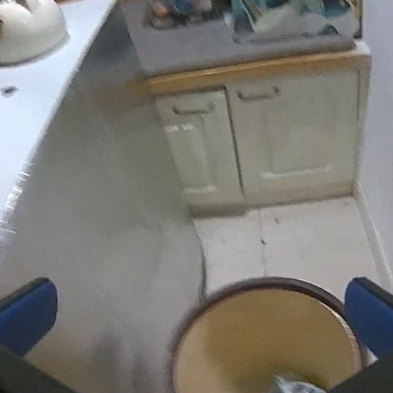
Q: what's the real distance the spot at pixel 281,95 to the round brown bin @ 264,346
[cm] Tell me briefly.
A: Somewhere around 65.6 cm.
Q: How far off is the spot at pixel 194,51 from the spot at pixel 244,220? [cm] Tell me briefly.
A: Somewhere around 53.9 cm.
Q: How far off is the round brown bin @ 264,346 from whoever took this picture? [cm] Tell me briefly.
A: About 66.4 cm from the camera.
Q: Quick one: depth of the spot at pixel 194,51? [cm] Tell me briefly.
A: About 106.6 cm from the camera.
